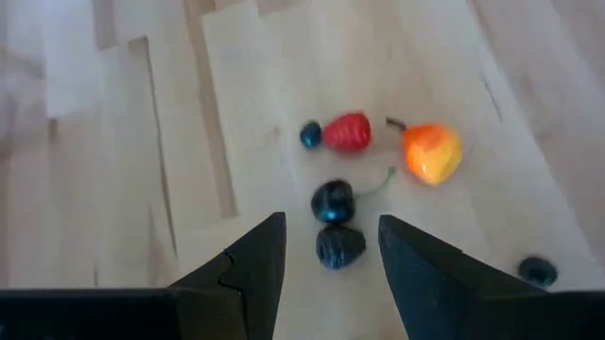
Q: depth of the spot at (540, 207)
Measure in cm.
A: 16.4 centimeters
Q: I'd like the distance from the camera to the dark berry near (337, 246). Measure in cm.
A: 15.8 centimeters
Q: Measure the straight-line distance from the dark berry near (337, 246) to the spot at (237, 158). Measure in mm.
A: 86 millimeters
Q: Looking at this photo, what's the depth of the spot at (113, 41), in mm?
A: 237 millimeters
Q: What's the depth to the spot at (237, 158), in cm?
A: 19.7 centimeters
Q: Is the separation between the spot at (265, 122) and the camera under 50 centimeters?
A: yes
